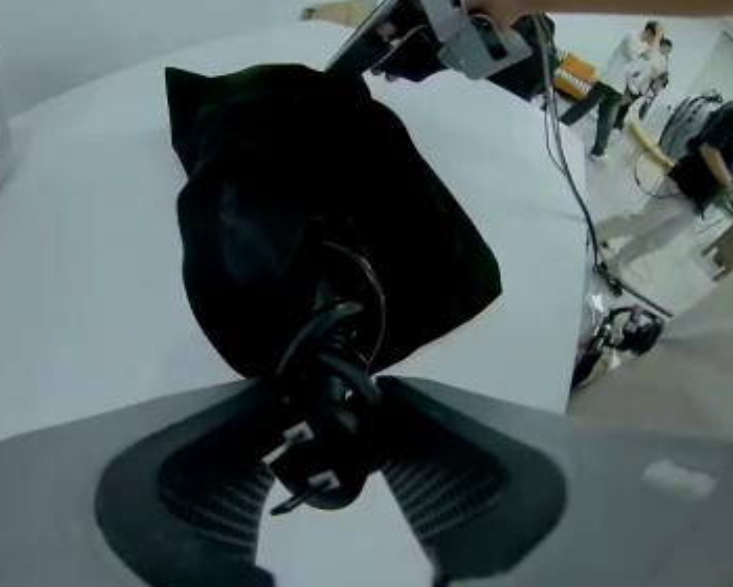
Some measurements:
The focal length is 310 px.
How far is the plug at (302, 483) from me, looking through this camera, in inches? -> 4.3 inches
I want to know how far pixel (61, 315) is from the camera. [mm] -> 147 millimetres
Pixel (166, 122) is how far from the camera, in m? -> 0.250 metres
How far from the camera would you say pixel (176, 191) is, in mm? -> 214 millimetres
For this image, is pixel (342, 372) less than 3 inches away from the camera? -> no
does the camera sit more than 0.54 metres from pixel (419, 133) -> no
